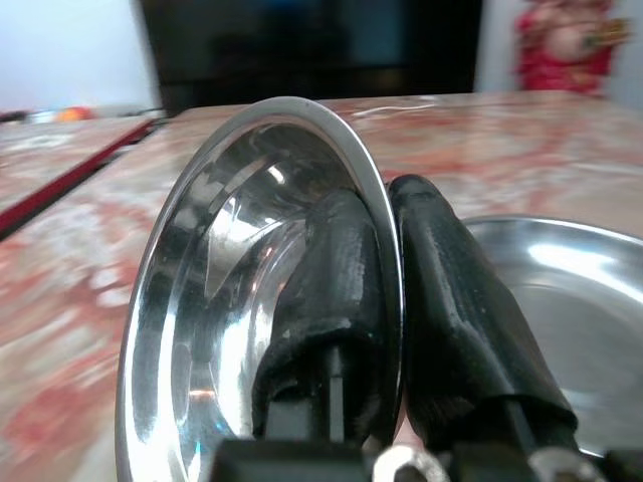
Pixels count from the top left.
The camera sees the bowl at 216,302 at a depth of 0.18 m.
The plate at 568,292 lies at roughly 0.25 m from the camera.
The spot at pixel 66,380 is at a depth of 0.21 m.
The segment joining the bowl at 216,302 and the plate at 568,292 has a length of 0.21 m.
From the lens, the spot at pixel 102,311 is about 0.27 m away.
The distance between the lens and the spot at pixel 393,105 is 0.81 m.
